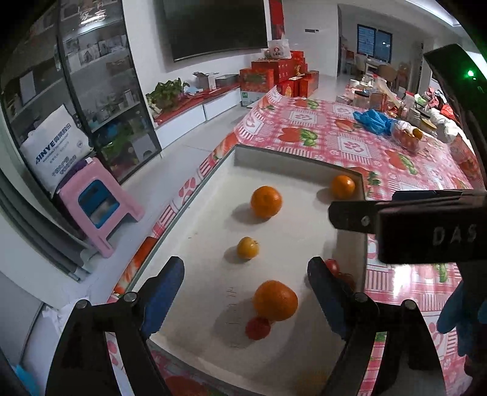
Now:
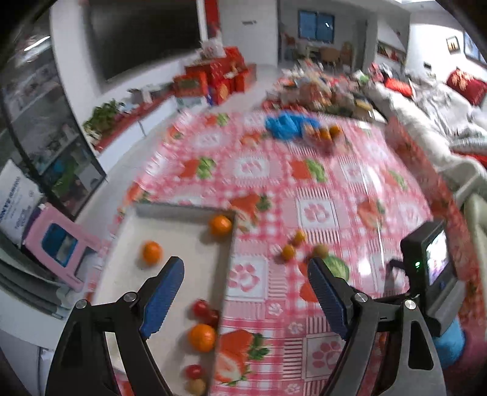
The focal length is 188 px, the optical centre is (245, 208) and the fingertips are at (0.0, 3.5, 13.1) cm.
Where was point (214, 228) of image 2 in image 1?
[338, 187]
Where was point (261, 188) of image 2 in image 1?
[366, 165]
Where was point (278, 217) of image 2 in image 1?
[387, 193]
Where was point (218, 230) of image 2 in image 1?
[345, 189]
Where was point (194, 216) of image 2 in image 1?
[305, 174]
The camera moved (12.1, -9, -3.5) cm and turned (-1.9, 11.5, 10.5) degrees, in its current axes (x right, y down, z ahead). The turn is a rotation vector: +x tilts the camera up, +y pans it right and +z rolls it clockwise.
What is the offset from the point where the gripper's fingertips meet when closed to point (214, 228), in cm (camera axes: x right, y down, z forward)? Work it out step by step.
Match in image 1: (338, 187)
Lens distortion: too large to triangulate
Depth by eye: about 28.8 cm
Right of the camera = (x - centre x) * depth / focal length = (214 - 245) * 28.8 / 188 = -4.7 cm
Down from the camera = (y - centre y) * depth / focal length = (228 - 208) * 28.8 / 188 = 3.1 cm
From the fingertips = (right, down, depth) - fingertips = (-4.7, 3.1, 28.8) - (0.0, 3.5, 13.1) = (-4.7, -0.4, 15.7) cm
Is that point where the fingertips would close? no
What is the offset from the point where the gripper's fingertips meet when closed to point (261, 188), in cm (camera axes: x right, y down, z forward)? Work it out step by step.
Match in image 1: (366, 165)
Lens distortion: too large to triangulate
Depth by eye: about 37.6 cm
Right of the camera = (x - centre x) * depth / focal length = (261 - 245) * 37.6 / 188 = 3.2 cm
Down from the camera = (y - centre y) * depth / focal length = (188 - 208) * 37.6 / 188 = -4.0 cm
From the fingertips = (right, down, depth) - fingertips = (3.2, -4.0, 37.6) - (0.0, 3.5, 13.1) = (3.2, -7.5, 24.5) cm
Is that point where the fingertips would close? no
